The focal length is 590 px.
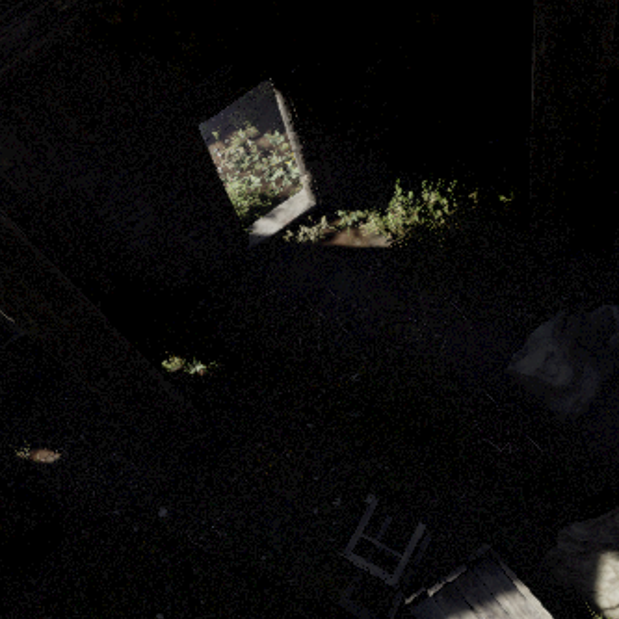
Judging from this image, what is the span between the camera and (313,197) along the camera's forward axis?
8.90m

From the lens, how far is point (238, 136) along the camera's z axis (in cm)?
1081

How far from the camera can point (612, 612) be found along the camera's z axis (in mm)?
5264

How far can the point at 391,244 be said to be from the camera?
8182mm

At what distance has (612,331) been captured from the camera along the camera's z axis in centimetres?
662

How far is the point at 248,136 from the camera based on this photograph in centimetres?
1074
